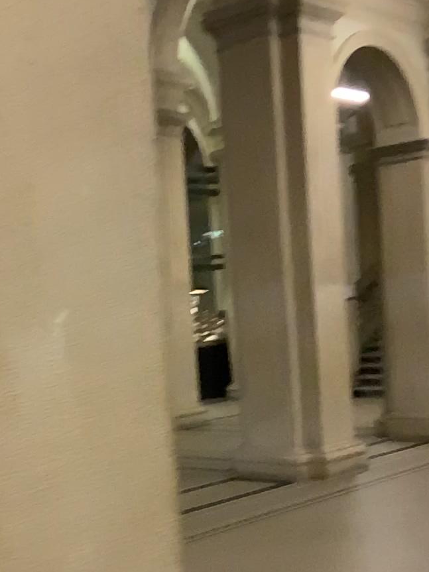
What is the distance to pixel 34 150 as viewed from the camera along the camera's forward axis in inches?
64.6

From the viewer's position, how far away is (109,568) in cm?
172

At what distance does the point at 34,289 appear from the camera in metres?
1.63

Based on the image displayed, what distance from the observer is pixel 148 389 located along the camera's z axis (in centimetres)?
182

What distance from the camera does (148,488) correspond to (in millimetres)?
1801

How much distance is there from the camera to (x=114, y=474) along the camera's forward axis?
1.74 m

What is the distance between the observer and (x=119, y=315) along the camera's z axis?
5.80 feet
